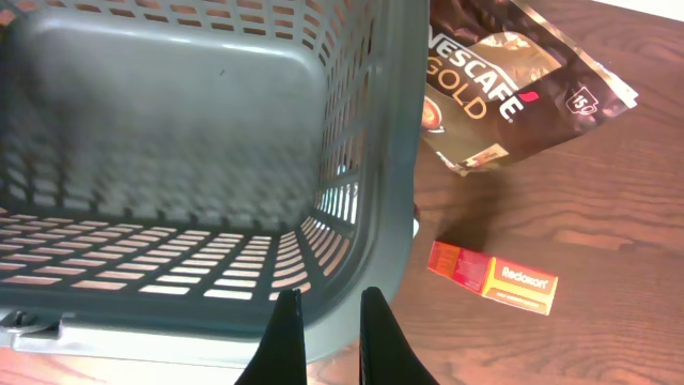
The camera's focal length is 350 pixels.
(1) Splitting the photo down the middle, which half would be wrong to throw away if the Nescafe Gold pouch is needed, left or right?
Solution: Right.
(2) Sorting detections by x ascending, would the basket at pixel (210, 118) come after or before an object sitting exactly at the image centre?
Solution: Before.
